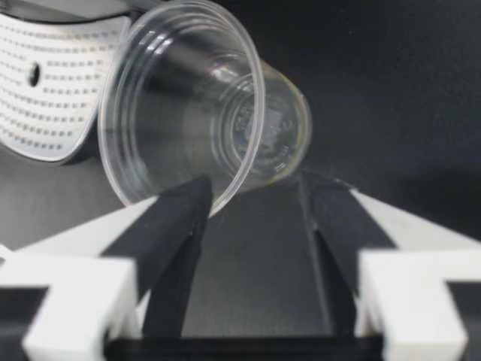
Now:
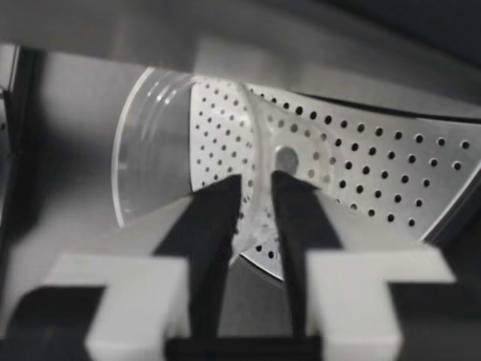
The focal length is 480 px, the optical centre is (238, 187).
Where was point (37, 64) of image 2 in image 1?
out of view
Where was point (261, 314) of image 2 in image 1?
[46, 205]
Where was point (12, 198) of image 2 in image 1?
out of view
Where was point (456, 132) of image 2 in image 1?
[109, 25]
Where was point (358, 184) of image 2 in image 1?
[69, 75]
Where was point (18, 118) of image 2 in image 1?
out of view
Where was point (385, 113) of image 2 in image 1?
[79, 23]
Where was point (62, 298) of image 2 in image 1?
on the gripper
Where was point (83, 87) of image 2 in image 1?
out of view
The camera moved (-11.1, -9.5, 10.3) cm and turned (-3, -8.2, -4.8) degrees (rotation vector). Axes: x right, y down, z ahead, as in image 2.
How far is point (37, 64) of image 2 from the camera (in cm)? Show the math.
Match in image 1: out of view, so can't triangulate
Depth by eye ≈ 55.7 cm
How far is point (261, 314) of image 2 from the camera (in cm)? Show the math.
Match in image 1: (46, 205)
Lens distortion: small
Without the rotation = (46, 205) rotated by (3, 8.2, 4.8) degrees = (122, 167)
Disparity in y = 167 - 314 = -147 px
Pixels from centre = 167 - 187 = -20 px
Depth = (focal length × move down - pixels from centre × move ahead) / disparity = (480 × (-9.5) - (-20) × 10.3) / (-147) = (-4560 - (-206)) / (-147) = -4354 / (-147) = 29.6 cm
